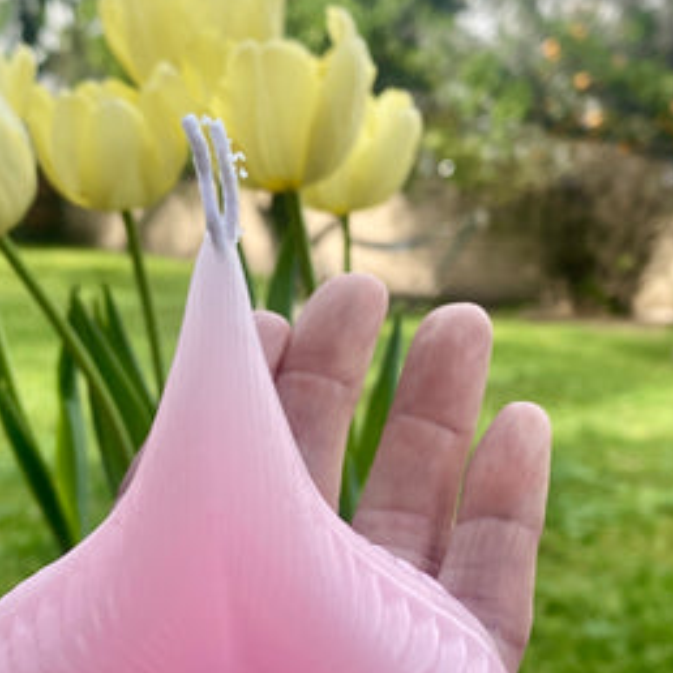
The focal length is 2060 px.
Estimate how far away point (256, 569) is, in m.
0.44
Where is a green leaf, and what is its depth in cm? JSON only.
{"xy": [19, 429], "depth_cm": 64.6}
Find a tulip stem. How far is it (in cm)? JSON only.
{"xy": [69, 343], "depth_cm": 59.8}
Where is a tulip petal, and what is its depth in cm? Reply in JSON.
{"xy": [340, 97], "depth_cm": 58.0}
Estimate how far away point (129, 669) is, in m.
0.45
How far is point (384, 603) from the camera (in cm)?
45.4
